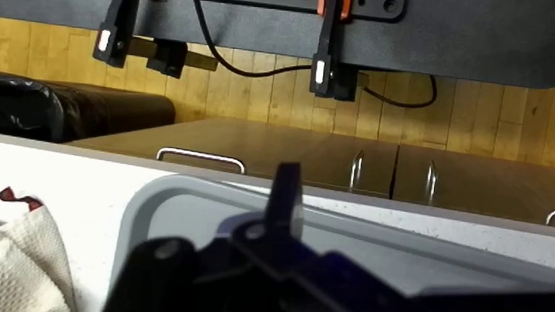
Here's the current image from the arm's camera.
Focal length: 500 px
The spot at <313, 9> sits 17 in from the camera.
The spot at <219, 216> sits 18 in from the camera.
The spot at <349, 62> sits 18 in from the camera.
